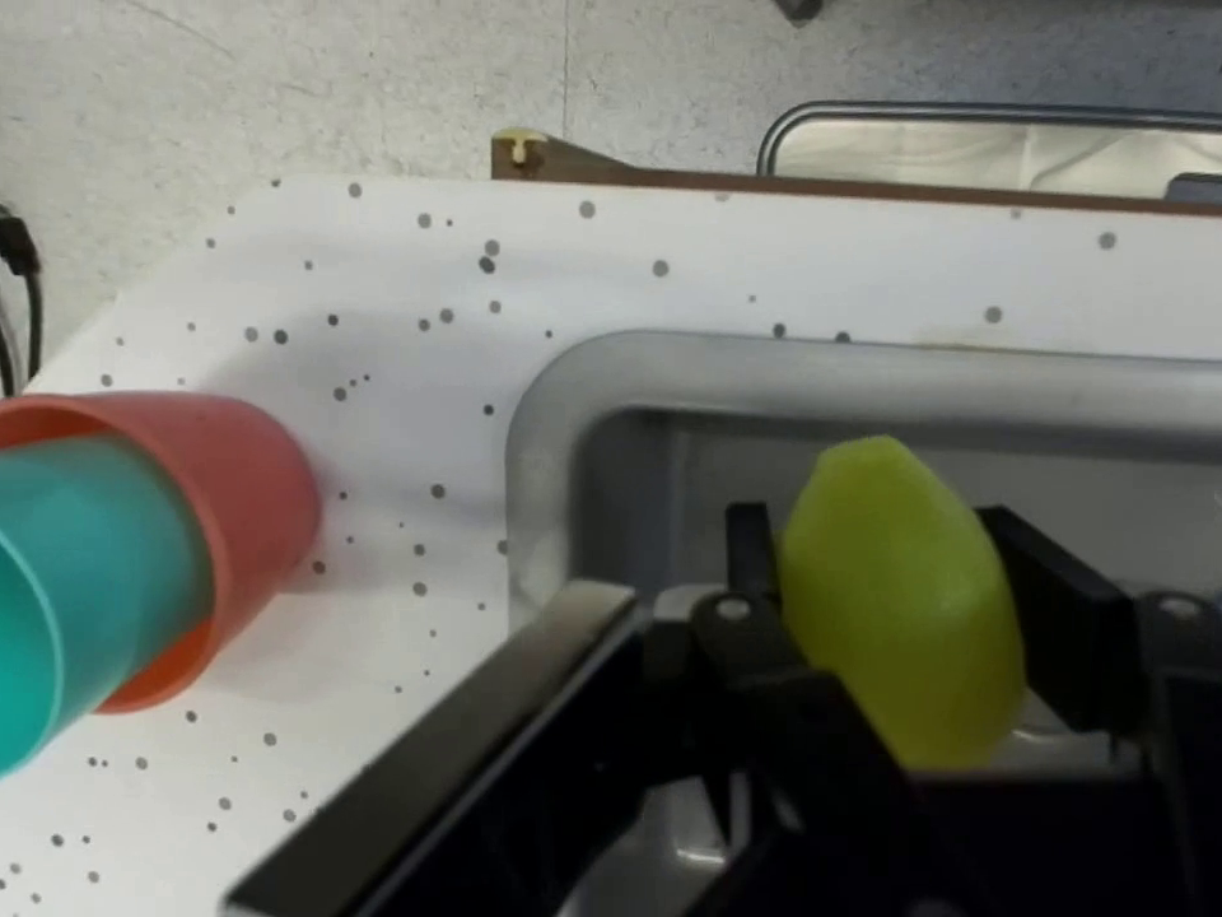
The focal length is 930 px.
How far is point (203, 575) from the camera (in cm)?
16.2
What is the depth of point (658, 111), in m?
0.71
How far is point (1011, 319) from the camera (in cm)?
17.0
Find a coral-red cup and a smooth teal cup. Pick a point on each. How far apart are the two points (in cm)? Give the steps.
Coral-red cup: pixel (224, 450), depth ≈ 17.1 cm
Smooth teal cup: pixel (60, 562), depth ≈ 13.7 cm
Gap across the image ≈ 1.8 cm
Depth gap = 17.1 − 13.7 = 3.4 cm
Straight-line distance = √(gap across the image² + depth gap²) = √(1.8² + 3.4²) = 3.8 cm
